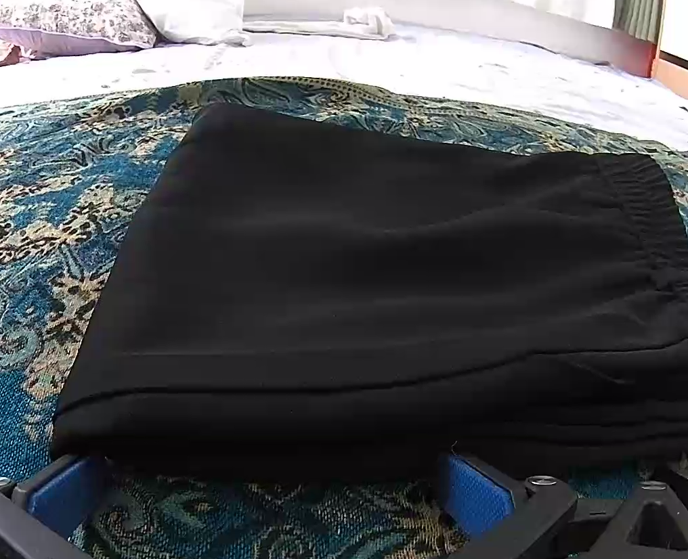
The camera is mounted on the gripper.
[INFO] the gathered elastic waistband depth (from camera): 266 mm
[INFO] pants pixel: 383,302
[INFO] pale sheet in view: yes
[INFO] closer one (pixel 287,110, the floral pillow): pixel 287,110
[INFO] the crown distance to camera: crown not visible
